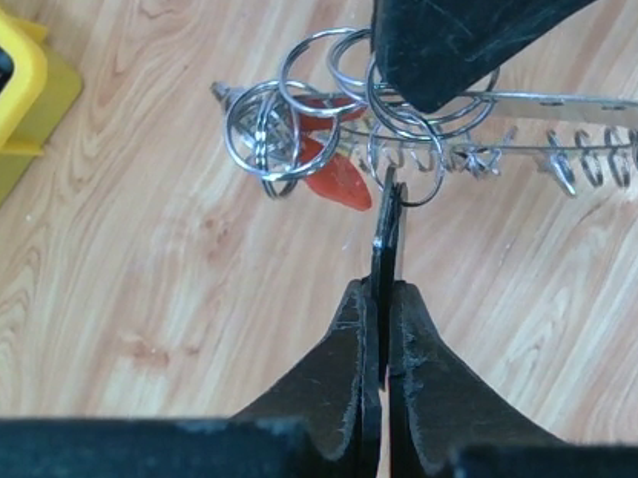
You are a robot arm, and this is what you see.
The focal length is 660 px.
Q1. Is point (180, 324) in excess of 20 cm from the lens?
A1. yep

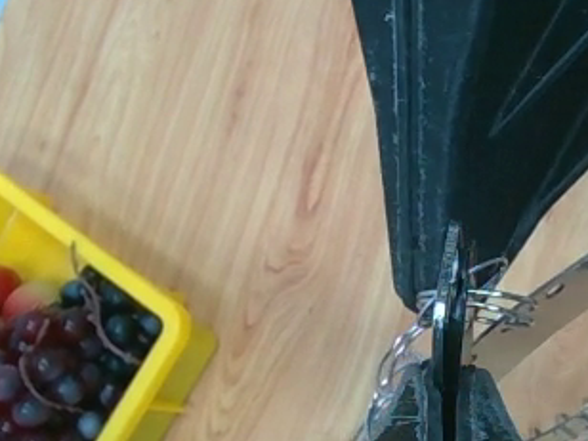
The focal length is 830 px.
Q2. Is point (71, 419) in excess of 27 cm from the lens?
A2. yep

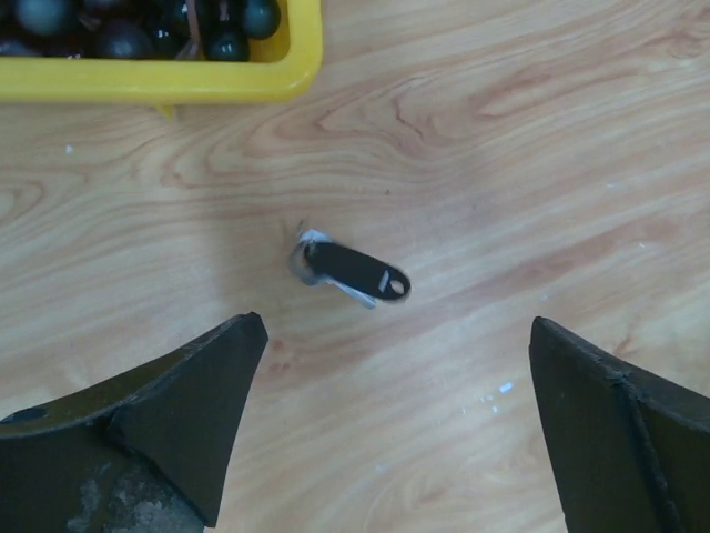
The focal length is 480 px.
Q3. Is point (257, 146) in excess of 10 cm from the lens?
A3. yep

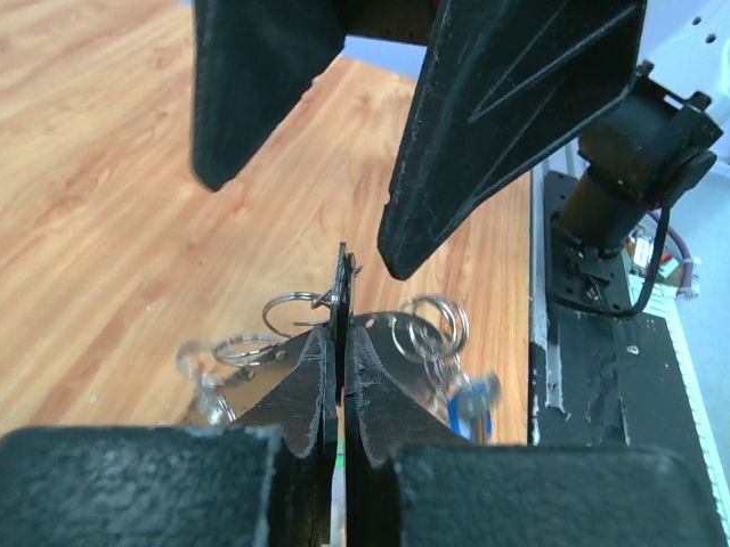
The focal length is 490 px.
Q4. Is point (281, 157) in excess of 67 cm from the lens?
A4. nope

